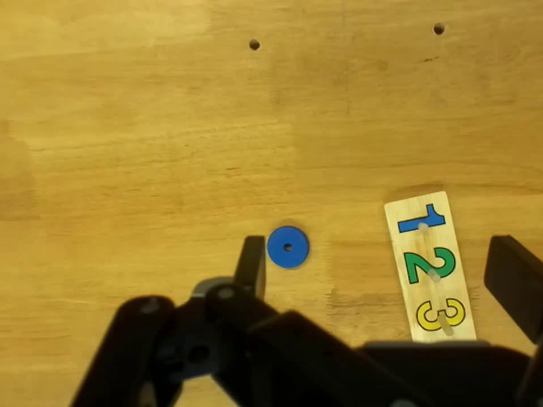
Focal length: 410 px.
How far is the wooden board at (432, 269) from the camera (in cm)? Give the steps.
Actual size: about 5.5 cm
Edge pixels: (398, 277), (461, 264)
Apparent size = sqrt((461 - 398)^2 + (277 - 264)^2) = 64 px
Distance from the camera = focal length * actual size / apparent size = 410 * 5.5 / 64 = 35.2 cm
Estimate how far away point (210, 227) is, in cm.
39.3
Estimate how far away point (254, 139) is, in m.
0.382
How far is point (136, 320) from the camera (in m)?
0.099
